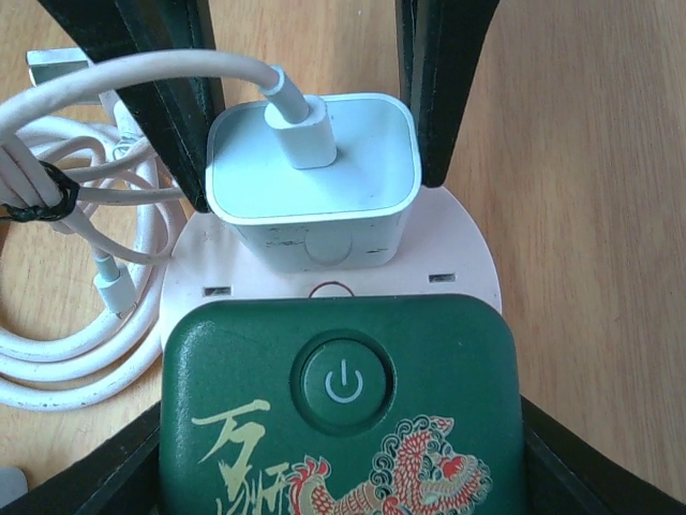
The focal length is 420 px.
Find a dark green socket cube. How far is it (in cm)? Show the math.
Pixel: (360, 405)
Edge pixels: (162, 405), (519, 405)
Span in the image = 519 - 162 = 357 px
Physical span ≈ 5.4 cm
Depth = focal length × physical span / span in the image = 420 × 5.4 / 357 = 6.4 cm
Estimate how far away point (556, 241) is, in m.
0.160
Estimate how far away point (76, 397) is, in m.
0.145
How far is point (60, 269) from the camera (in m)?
0.164
